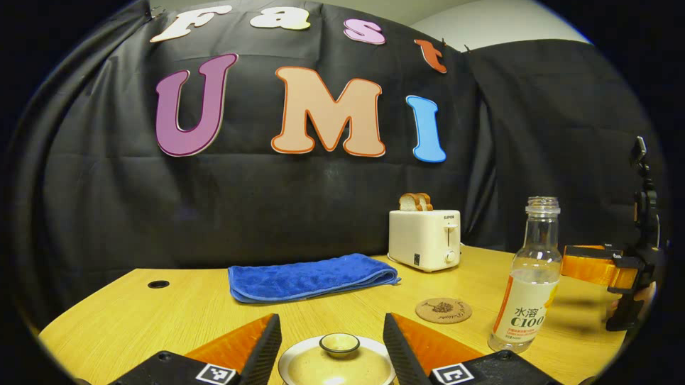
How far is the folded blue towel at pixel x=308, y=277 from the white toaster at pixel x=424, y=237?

Going straight from the folded blue towel at pixel x=308, y=277 to the white toaster at pixel x=424, y=237 covers 28.1 centimeters.

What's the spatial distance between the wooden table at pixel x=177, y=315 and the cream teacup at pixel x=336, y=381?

Straight-line distance, the wooden table at pixel x=177, y=315 to the cream teacup at pixel x=336, y=381: 29.9 centimeters.

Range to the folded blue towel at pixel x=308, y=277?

Seen from the camera, the folded blue towel at pixel x=308, y=277 lies at a depth of 39.1 centimeters.

